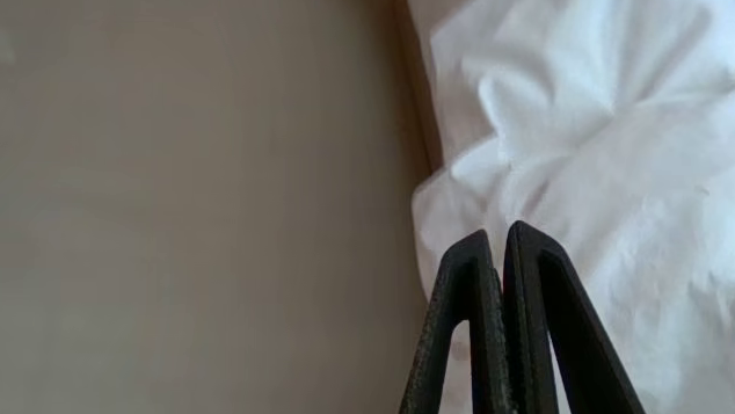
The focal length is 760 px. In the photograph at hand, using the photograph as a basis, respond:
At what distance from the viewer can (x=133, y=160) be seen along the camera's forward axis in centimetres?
121.3

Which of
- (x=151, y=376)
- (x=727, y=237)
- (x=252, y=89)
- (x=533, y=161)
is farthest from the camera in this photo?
(x=252, y=89)

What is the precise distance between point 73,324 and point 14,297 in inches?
3.16

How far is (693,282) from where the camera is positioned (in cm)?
43.3

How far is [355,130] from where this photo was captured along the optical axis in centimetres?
143.1

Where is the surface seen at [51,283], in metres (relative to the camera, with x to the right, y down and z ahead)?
(-0.419, 0.105, 1.038)

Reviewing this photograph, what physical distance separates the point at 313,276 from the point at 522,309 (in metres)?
1.085

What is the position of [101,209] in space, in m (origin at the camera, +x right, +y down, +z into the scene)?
(-0.383, 0.007, 1.137)

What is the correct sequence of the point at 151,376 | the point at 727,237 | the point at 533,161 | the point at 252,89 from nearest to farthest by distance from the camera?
the point at 727,237 < the point at 533,161 < the point at 151,376 < the point at 252,89

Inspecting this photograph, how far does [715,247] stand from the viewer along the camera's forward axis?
1.446 ft

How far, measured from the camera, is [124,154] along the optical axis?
47.87 inches

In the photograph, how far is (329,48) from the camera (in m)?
1.543

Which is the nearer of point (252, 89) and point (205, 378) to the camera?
point (205, 378)

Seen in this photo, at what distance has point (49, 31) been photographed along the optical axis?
131.3cm

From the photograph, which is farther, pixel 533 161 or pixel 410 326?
pixel 410 326

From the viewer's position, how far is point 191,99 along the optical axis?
133.2 cm

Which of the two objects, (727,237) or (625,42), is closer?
(727,237)

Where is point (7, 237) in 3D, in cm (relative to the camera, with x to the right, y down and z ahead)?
(-48.3, 4.4, 106.3)

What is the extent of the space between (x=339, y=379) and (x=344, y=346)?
0.197ft

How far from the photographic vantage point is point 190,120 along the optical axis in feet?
4.276

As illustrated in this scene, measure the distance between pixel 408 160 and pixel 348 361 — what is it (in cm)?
46.9

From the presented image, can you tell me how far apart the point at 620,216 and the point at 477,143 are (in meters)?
0.229

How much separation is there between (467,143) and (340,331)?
50.3cm
